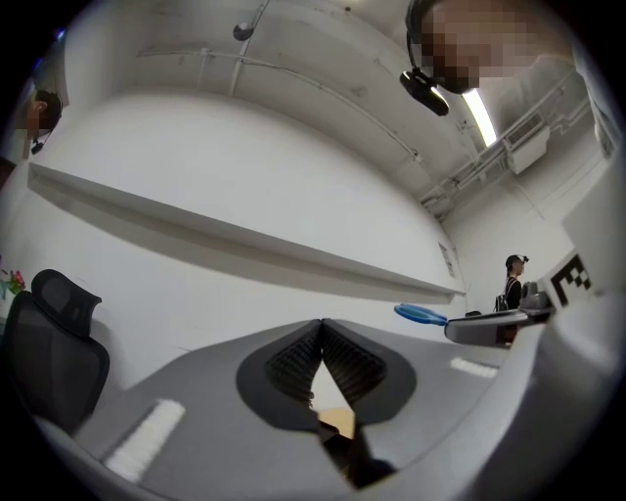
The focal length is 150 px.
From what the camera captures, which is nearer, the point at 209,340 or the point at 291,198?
the point at 209,340

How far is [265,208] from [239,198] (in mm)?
130

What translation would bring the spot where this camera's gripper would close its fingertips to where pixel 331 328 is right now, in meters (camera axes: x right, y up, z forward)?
(0.003, -0.002, -0.014)

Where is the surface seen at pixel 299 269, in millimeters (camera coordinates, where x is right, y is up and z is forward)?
(-82, -108, 780)

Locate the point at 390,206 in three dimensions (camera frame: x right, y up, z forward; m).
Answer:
(0.774, 0.435, 1.383)

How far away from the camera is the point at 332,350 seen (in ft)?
0.309

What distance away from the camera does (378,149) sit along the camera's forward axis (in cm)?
160.3

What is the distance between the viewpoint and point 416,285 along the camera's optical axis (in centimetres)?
118.2

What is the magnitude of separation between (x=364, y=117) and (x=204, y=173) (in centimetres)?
172.5

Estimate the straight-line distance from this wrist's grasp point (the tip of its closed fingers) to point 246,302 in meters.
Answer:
0.587

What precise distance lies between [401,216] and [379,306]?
1017 mm

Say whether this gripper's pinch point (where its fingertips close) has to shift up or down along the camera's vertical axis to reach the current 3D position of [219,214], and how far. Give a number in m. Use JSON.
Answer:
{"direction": "up", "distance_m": 0.192}

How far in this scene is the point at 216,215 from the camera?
0.514 m

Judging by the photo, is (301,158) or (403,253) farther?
(403,253)

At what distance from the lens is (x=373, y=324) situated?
0.848 m

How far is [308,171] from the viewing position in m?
0.947

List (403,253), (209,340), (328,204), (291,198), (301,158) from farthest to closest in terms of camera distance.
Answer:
(403,253) → (301,158) → (328,204) → (291,198) → (209,340)

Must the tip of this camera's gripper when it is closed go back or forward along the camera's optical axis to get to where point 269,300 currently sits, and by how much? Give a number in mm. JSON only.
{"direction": "forward", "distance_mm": 523}

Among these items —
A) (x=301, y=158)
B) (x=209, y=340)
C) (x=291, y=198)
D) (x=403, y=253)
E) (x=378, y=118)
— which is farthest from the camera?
(x=378, y=118)

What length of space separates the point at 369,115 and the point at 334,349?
1982 millimetres

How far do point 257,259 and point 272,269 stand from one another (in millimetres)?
86

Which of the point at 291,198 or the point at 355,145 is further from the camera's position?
the point at 355,145

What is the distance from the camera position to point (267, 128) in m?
0.999

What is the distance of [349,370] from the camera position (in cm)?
7.5

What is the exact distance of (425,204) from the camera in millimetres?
2263

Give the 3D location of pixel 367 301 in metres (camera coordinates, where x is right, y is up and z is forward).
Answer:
(0.342, -0.345, 0.907)

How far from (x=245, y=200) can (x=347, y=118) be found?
1.599 metres
